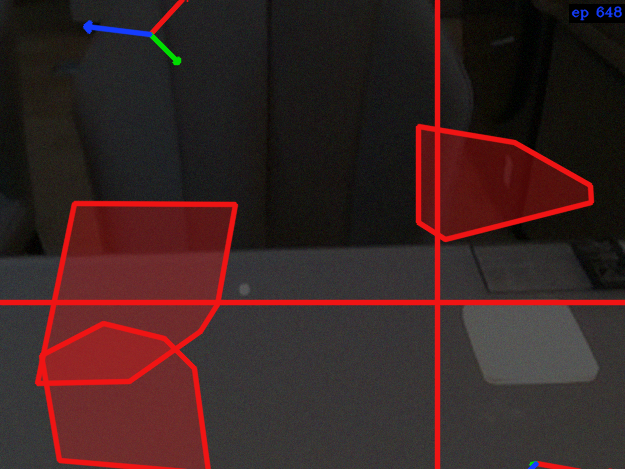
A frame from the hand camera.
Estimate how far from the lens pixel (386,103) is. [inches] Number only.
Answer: 40
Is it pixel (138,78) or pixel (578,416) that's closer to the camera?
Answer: pixel (578,416)
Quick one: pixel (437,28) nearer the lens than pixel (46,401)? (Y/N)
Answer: N
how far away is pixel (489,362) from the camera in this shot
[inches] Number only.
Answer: 26
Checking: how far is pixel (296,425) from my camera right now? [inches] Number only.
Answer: 24
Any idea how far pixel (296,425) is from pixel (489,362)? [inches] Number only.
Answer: 6
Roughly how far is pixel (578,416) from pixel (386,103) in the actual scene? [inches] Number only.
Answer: 20
